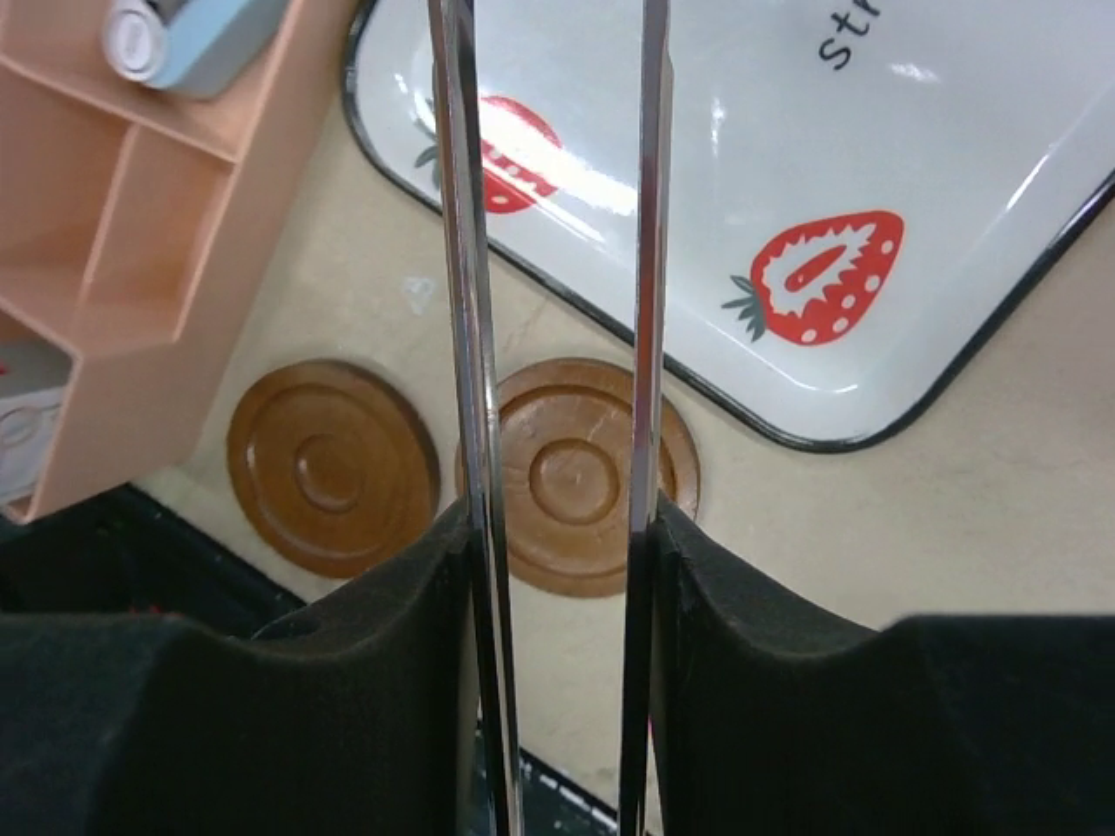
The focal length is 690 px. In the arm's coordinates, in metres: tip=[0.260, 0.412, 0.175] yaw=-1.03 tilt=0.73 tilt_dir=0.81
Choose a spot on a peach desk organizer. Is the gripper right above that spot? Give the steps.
Peach desk organizer: pixel (145, 201)
Spot straight below the gripper: (649, 398)
Offset right in the image ≈ -0.193 m
Offset up in the image ≈ 0.082 m
Image right, in the arm's axes = (cos(yaw), sin(yaw)) = (cos(-1.03), sin(-1.03)) = (0.515, -0.857)
Image up, in the arm's axes = (-sin(yaw), cos(yaw)) = (0.857, 0.515)
Move = offset right × image right + offset up × image up = -0.193 × (0.515, -0.857) + 0.082 × (0.857, 0.515) = (-0.029, 0.208) m
Goal = tip + move = (0.260, 0.412) + (-0.029, 0.208) = (0.231, 0.620) m
Distance to move = √((-0.029)² + 0.208²) = 0.210 m
Lined up (within 0.02 m)? 0.210 ≥ 0.02, so no
